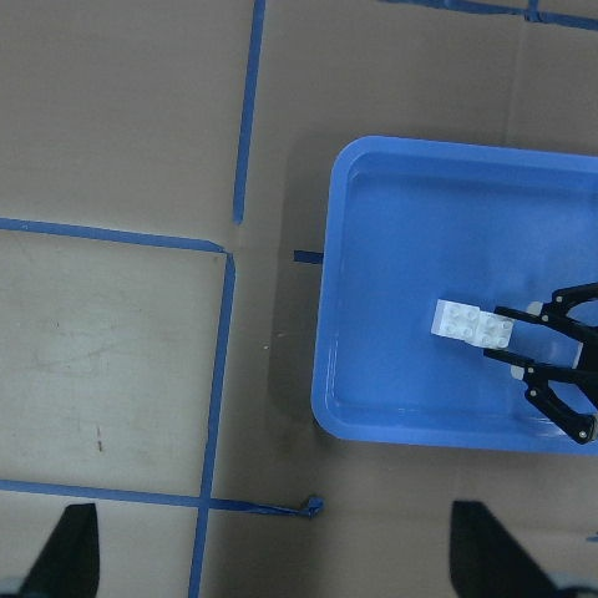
the tray at (452, 430) less than 10 in from the end effector fingertips
Reply YES or NO. NO
